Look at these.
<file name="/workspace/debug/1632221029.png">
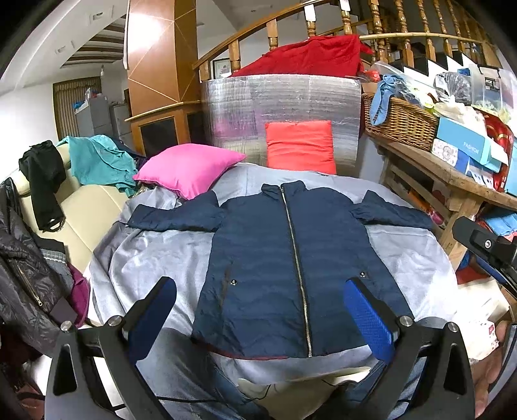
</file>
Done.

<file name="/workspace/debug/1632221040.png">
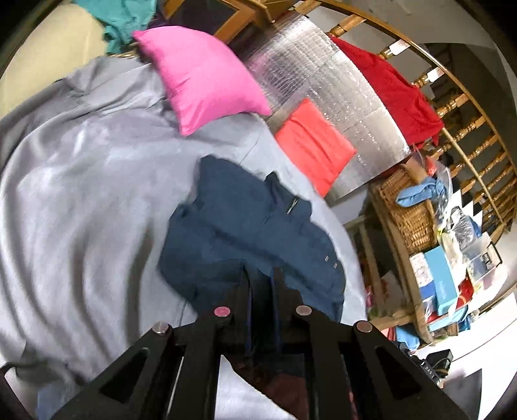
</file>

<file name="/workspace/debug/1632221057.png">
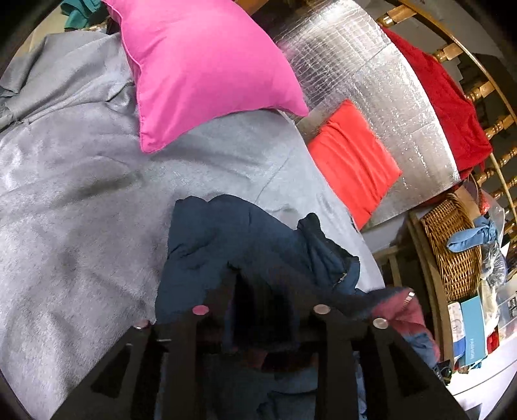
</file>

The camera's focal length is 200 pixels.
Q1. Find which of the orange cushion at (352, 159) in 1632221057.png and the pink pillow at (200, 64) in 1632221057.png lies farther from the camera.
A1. The farther one is the orange cushion.

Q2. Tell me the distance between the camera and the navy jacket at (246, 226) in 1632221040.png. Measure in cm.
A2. Roughly 35.9 cm from the viewpoint.

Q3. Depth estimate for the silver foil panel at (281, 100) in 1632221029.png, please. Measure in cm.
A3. It's about 103.9 cm away.

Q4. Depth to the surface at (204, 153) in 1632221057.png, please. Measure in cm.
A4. Depth: 29.2 cm.

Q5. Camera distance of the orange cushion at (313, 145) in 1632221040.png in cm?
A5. The orange cushion at (313, 145) in 1632221040.png sits about 87.3 cm away.

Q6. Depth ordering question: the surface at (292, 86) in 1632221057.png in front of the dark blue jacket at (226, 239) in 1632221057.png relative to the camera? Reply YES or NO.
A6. NO

